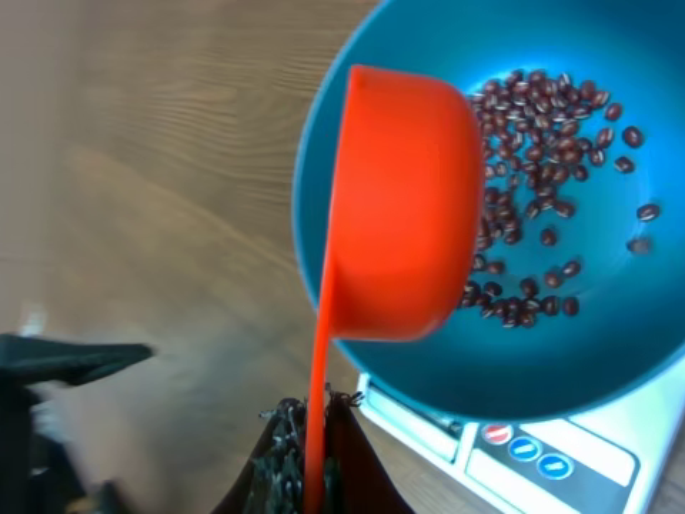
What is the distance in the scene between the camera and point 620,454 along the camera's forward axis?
195 millimetres

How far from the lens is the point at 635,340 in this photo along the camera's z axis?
151 mm

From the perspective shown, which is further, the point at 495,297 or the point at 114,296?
the point at 114,296

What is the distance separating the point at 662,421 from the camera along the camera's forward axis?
185 mm

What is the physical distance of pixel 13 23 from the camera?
2.123 feet

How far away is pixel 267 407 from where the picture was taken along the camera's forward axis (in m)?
0.38

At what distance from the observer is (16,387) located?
0.25 m

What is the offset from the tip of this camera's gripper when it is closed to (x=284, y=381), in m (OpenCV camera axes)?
(-0.042, 0.064, 0.269)

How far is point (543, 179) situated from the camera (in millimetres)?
200

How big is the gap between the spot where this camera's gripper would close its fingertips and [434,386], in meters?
0.09

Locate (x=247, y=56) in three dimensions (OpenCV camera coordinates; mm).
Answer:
(-89, -188, 428)

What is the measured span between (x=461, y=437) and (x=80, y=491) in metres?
0.23

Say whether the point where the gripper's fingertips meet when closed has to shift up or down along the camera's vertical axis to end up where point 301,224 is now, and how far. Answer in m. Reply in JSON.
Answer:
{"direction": "up", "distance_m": 0.049}

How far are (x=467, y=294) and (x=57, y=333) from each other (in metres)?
0.73

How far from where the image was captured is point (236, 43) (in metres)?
0.44

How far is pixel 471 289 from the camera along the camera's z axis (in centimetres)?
21.6

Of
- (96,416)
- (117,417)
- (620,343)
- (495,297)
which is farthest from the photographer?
(96,416)

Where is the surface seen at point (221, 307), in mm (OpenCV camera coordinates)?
(-113, 47, 428)

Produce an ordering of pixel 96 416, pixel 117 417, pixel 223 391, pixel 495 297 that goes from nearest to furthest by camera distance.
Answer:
pixel 495 297, pixel 223 391, pixel 117 417, pixel 96 416

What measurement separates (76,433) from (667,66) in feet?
2.52

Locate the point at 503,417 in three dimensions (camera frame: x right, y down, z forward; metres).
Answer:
(0.050, 0.050, 0.147)

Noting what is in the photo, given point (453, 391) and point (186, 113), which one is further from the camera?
point (186, 113)

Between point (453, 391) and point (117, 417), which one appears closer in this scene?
point (453, 391)

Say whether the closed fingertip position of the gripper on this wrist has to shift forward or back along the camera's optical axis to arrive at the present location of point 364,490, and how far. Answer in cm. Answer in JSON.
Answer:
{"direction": "back", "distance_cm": 3.5}

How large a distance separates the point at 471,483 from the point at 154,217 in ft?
1.43

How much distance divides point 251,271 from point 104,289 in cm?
32.2

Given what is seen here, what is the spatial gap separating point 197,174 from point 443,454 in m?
0.36
